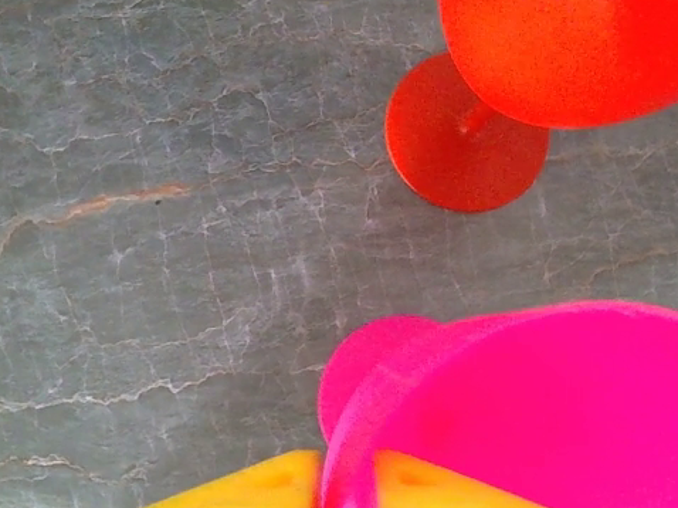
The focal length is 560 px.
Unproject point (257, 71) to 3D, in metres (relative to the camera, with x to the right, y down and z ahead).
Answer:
(-0.037, -0.082, 0.253)

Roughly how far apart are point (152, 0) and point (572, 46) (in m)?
0.213

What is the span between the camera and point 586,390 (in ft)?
0.381

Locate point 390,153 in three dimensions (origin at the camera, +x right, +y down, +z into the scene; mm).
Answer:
(23, -45, 250)

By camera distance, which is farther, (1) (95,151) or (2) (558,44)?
(1) (95,151)

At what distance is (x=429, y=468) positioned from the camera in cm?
8.2

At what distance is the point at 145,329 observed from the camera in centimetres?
23.9

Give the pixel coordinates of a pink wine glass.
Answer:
(596,430)

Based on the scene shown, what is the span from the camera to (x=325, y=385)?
9.30 inches

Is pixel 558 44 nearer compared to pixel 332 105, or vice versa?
pixel 558 44

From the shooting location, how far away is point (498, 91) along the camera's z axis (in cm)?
14.2

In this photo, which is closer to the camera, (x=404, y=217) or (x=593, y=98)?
(x=593, y=98)

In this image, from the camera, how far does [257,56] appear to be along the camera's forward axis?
254mm

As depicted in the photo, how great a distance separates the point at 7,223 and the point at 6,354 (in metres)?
0.057

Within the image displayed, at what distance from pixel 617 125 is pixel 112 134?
23.0 cm

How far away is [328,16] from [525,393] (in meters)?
0.202

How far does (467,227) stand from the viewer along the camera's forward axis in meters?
0.248

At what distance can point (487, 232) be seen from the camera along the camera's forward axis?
0.248m
